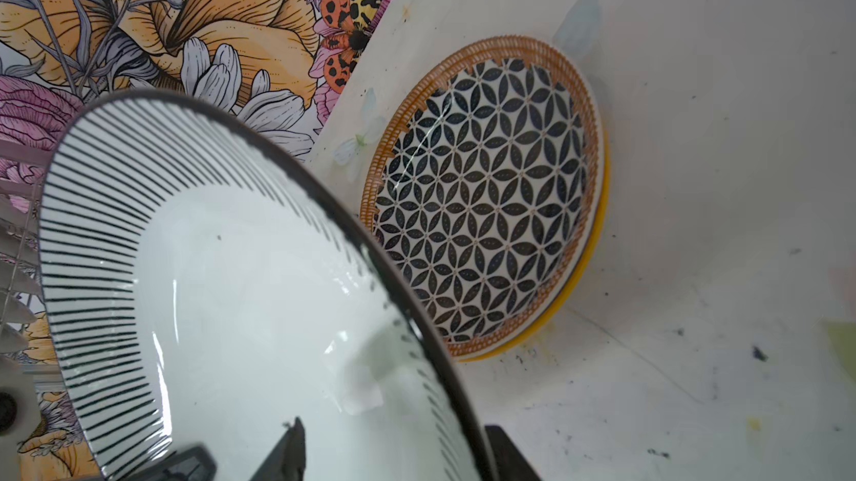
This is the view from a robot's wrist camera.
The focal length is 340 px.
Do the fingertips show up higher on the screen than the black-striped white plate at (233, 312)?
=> No.
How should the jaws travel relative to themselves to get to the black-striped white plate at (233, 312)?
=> The hand-frame displacement from the fingertips to the black-striped white plate at (233, 312) is 6.0cm left, 0.7cm up and 4.7cm forward.
